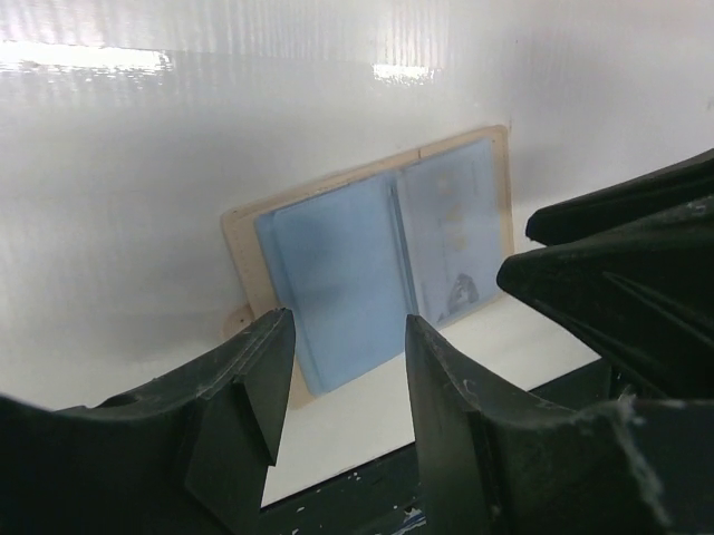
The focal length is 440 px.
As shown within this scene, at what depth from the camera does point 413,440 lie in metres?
0.28

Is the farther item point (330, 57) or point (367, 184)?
point (367, 184)

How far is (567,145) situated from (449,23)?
117mm

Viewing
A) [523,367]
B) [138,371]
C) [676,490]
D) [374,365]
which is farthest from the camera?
[523,367]

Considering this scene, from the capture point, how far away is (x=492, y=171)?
0.24 m

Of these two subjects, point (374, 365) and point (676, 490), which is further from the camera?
point (374, 365)

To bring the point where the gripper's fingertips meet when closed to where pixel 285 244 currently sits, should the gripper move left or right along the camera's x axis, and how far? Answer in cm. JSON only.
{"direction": "left", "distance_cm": 2.9}

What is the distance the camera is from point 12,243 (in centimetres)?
14.4

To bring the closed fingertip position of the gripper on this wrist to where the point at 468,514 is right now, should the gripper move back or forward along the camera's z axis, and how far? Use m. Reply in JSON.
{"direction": "back", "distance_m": 0.082}

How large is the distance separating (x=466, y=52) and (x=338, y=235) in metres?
0.11

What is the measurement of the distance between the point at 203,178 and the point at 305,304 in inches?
2.82

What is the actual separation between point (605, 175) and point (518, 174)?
0.290 feet

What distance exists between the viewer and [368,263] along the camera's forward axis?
0.22 metres

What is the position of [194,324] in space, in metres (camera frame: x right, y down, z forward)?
(-0.070, 0.022, 0.183)

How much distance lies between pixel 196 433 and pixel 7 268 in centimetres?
12.8

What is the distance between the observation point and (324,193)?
0.20m

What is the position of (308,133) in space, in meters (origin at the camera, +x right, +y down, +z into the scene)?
(-0.023, -0.059, 0.187)

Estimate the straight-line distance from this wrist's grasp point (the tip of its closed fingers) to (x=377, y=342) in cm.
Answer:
8.7

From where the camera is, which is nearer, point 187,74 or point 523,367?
point 187,74

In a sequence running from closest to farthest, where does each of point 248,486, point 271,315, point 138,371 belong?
point 248,486, point 271,315, point 138,371

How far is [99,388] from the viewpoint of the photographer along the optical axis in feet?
0.56

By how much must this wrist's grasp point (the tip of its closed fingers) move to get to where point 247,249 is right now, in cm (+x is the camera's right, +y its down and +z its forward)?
(-4.4, -2.6, 3.6)

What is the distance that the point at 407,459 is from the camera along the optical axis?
0.28 meters

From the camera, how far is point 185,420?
0.207 ft

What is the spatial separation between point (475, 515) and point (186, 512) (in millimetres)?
44

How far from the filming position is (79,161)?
0.485 feet

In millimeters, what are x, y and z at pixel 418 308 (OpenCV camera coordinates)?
(31, 20, 241)
